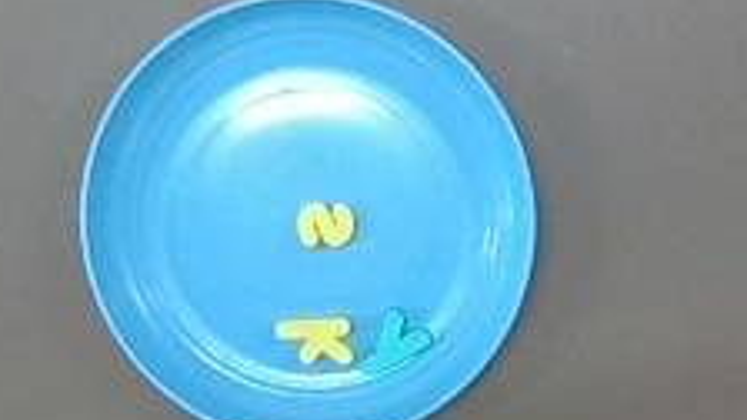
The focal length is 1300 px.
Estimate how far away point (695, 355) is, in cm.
59.2
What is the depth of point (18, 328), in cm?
59.3
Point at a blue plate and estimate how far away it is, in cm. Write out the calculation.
Position in the image: (308, 188)
Endpoints: (81, 220), (535, 220)
Span in pixels = 535 - 81 = 454 px
Physical span ≈ 19.7 cm
Depth = focal length * physical span / span in pixels = 1300 * 19.7 / 454 = 56.4 cm
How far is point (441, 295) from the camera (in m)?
0.580
